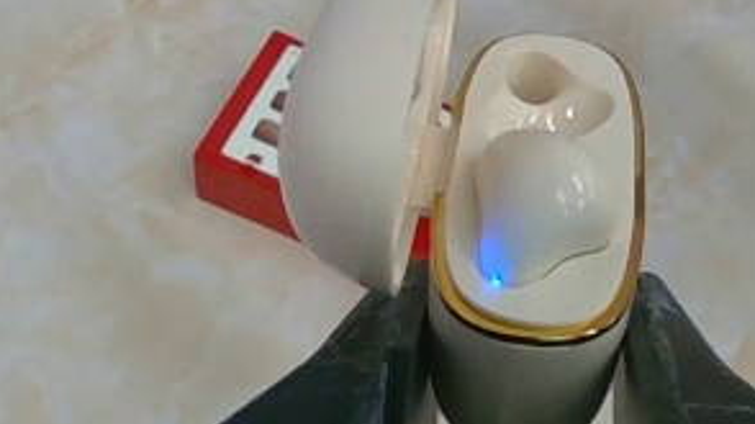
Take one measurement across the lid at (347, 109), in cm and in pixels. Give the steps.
Physical size ~ 1.6 cm
Opposite edges: (285, 106), (439, 114)
Apparent size = sqrt((439 - 285)**2 + (114 - 106)**2) = 154 px
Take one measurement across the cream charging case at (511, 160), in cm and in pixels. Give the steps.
Physical size ~ 3.8 cm
Opposite edges: (363, 281), (624, 69)
Apparent size = sqrt((624 - 363)**2 + (281 - 69)**2) = 336 px
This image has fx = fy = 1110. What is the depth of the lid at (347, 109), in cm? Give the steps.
Depth = focal length * physical size / apparent size = 1110 * 1.6 / 154 = 11.5 cm
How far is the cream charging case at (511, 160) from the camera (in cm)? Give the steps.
Depth = focal length * physical size / apparent size = 1110 * 3.8 / 336 = 12.6 cm
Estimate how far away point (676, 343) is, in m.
0.120
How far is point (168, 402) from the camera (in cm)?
37.9
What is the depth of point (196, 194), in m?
0.421
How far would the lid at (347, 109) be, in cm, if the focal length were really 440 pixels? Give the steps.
Depth = focal length * physical size / apparent size = 440 * 1.6 / 154 = 4.6 cm
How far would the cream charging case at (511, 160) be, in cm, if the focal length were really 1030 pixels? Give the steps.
Depth = focal length * physical size / apparent size = 1030 * 3.8 / 336 = 11.6 cm
